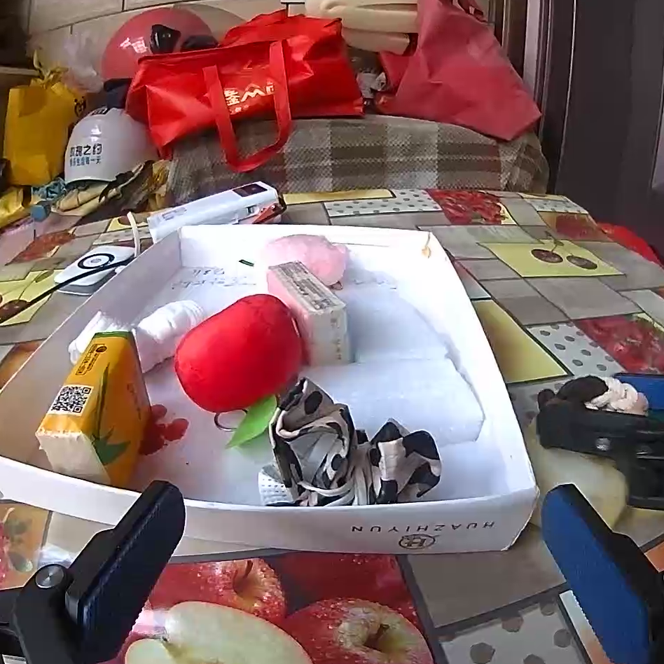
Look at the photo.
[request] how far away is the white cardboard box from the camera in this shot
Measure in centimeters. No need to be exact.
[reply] 14cm
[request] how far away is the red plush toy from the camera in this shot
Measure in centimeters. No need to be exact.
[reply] 19cm
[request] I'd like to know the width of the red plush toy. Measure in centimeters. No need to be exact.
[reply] 6cm
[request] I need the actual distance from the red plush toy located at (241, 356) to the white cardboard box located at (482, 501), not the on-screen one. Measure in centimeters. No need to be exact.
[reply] 12cm
